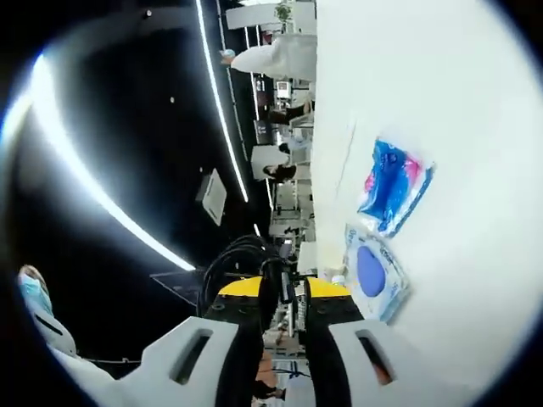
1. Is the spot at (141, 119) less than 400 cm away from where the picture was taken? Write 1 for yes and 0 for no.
1
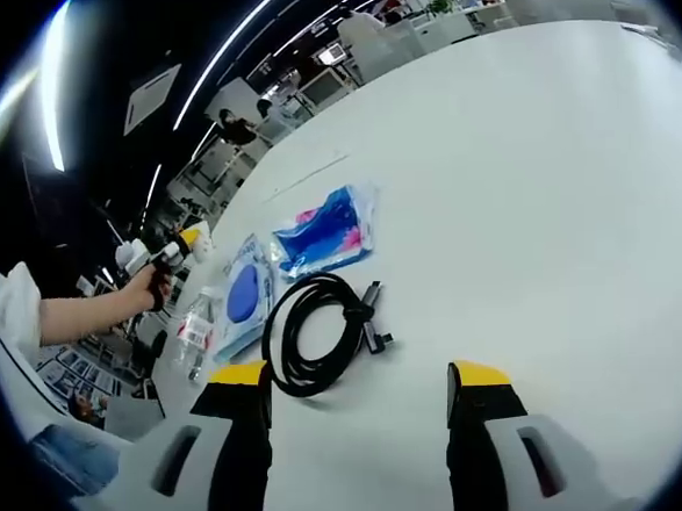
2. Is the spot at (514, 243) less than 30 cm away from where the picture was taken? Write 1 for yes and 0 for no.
1
